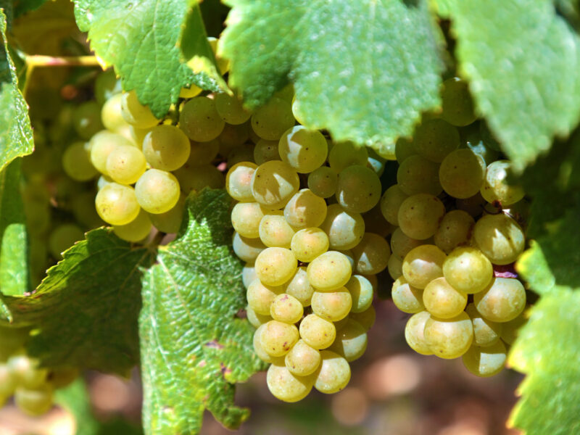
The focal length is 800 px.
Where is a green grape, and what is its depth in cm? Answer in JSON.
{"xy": [499, 238], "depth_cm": 21.8}
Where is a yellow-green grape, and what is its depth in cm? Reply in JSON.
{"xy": [501, 299], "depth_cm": 22.1}
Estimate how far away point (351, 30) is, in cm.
21.1
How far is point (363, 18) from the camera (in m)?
0.213
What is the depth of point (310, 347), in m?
0.241
